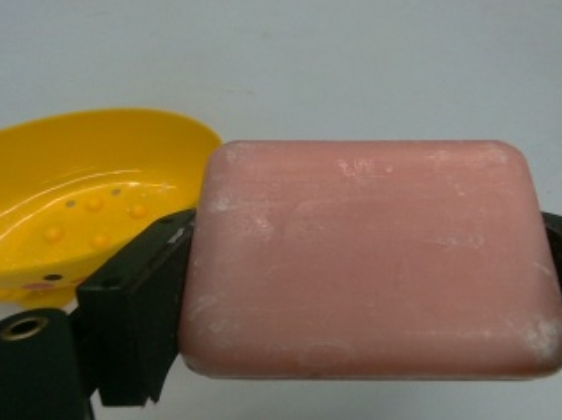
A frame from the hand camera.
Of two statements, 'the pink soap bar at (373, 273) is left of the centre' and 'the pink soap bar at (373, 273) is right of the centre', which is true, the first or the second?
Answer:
the second
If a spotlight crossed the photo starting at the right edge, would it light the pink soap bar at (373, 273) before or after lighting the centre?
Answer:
before
